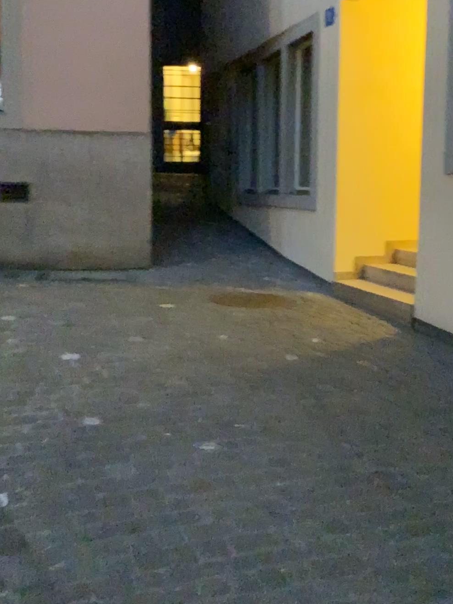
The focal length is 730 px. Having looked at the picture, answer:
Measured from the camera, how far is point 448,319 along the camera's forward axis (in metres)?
4.81

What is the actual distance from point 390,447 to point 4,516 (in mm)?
1640

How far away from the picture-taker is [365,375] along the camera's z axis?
4.20m

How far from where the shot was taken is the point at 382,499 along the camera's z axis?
9.27 ft

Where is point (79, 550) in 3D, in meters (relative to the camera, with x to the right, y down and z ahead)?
(-0.46, 0.78, 2.40)

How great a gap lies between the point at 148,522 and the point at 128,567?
27 cm

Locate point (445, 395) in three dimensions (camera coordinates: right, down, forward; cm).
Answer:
(117, 50, 395)

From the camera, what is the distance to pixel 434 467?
311cm

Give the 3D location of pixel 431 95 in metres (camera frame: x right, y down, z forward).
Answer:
(1.35, -1.36, 4.73)

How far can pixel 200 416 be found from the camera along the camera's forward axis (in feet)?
11.6

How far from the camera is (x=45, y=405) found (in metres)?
3.52

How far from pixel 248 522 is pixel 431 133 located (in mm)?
3159

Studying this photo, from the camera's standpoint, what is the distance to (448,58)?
15.0 ft

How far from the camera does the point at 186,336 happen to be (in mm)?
4720

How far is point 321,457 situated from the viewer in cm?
316
